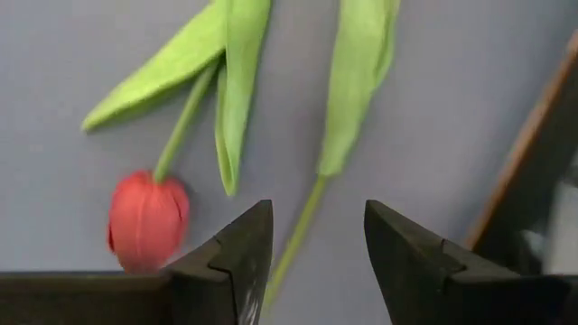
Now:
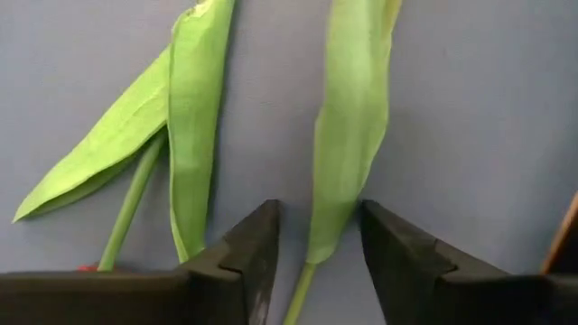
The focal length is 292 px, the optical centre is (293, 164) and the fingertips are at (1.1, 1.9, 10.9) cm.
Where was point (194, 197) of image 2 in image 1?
[237, 117]
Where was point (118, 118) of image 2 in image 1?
[184, 42]
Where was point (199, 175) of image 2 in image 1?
[243, 99]
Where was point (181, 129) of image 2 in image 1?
[235, 54]
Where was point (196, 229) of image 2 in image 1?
[237, 143]
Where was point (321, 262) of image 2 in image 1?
[332, 174]
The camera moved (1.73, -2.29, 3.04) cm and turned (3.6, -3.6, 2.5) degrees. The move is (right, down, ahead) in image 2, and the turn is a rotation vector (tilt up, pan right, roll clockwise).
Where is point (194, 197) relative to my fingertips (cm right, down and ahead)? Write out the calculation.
In image 1: (237, 117)
Lens distortion: small
Without the rotation = (237, 117) rotated by (-3.6, 3.6, -2.5) degrees = (255, 138)
Shift in x = 255 − 194 = 61 px
Pixels from centre = 255 − 293 = -38 px
Depth = (focal length × move right − pixels from centre × move ahead) / shift = (292 × 1.73 − (-38) × 3.04) / 61 = (505.16 − (-115.52)) / 61 = 620.68 / 61 = 10.2 cm
Right of the camera = (x − centre x) × depth / focal length = (194 − 293) × 10.2 / 292 = -3.5 cm
Down from the camera = (y − centre y) × depth / focal length = (197 − 164) × 10.2 / 292 = 1.2 cm
From the fingertips = (right, down, depth) − fingertips = (-3.5, 1.2, 10.2) − (1.1, 1.9, 10.9) = (-4.6, -0.7, -0.7) cm
Would the fingertips close on that exact spot? maybe
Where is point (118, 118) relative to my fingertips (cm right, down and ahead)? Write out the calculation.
In image 1: (184, 42)
Lens distortion: small
Without the rotation = (184, 42) rotated by (-3.6, 3.6, -2.5) degrees = (202, 70)
Shift in x = 202 − 118 = 84 px
Pixels from centre = 202 − 293 = -91 px
Depth = (focal length × move right − pixels from centre × move ahead) / shift = (292 × 1.73 − (-91) × 3.04) / 84 = (505.16 − (-276.64)) / 84 = 781.8 / 84 = 9.3 cm
Right of the camera = (x − centre x) × depth / focal length = (118 − 293) × 9.3 / 292 = -5.6 cm
Down from the camera = (y − centre y) × depth / focal length = (118 − 164) × 9.3 / 292 = -1.5 cm
From the fingertips = (right, down, depth) − fingertips = (-5.6, -1.5, 9.3) − (1.1, 1.9, 10.9) = (-6.7, -3.4, -1.6) cm
Would the fingertips close on that exact spot? no
